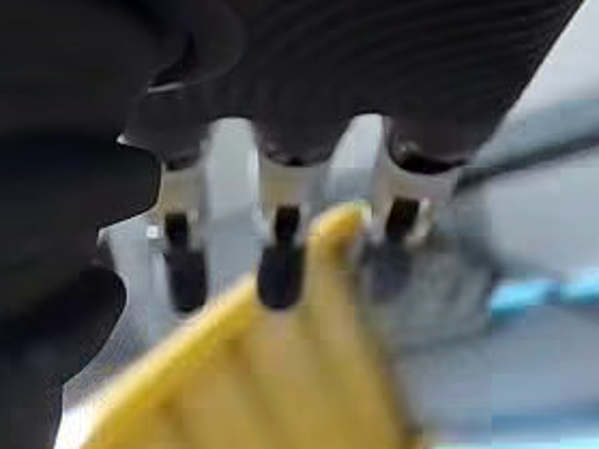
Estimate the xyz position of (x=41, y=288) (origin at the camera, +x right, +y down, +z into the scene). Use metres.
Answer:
(-0.025, 0.006, 0.061)

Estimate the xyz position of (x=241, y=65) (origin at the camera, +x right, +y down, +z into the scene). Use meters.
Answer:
(-0.008, -0.021, 0.095)

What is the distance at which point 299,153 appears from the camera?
0.132 m

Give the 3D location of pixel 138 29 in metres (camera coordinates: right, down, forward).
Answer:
(-0.014, -0.017, 0.060)

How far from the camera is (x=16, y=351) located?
0.057m

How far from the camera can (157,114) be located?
0.106 metres

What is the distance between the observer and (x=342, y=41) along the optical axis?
9.1 cm

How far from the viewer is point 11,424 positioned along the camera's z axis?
59mm

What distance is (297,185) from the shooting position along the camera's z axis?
0.536 feet

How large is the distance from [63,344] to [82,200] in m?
0.015

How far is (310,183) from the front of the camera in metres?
0.164

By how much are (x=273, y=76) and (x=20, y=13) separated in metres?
0.051

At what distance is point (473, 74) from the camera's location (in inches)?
4.01

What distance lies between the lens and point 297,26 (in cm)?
8.8
